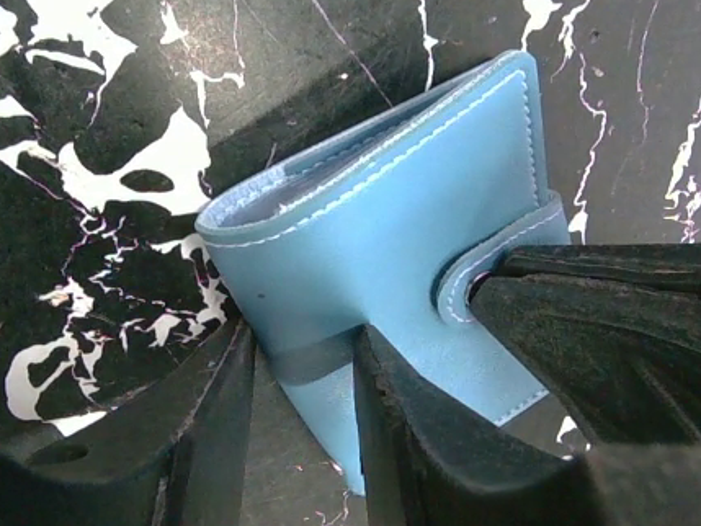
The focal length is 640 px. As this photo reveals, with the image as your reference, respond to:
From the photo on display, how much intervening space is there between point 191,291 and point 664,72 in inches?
5.38

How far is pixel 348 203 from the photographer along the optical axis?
123 millimetres

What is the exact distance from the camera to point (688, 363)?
111 millimetres

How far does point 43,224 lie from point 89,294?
0.018 meters

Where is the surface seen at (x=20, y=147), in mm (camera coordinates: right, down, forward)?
(-56, -20, 105)

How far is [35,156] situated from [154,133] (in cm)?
2.1

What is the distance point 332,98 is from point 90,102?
0.047 meters

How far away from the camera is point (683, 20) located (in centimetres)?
16.8

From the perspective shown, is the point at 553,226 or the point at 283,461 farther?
the point at 283,461

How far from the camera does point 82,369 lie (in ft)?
0.440

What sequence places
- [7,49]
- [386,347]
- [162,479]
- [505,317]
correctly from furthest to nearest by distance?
[505,317]
[386,347]
[7,49]
[162,479]

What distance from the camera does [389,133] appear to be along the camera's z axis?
126 millimetres

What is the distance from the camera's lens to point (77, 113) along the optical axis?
0.351ft

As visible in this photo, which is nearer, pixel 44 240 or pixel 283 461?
pixel 44 240

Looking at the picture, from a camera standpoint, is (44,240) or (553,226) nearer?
(44,240)

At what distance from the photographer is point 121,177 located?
0.383ft

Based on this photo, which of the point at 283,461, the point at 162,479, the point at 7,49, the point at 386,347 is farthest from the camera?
the point at 283,461

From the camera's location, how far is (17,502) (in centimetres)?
3.9

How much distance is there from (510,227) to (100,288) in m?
0.092

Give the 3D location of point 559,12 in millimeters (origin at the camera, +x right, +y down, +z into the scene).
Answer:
(47, -57, 147)

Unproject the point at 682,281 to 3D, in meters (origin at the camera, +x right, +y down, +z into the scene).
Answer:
(0.062, 0.003, 0.123)

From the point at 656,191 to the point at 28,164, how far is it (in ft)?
0.581

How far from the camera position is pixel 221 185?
0.128 m
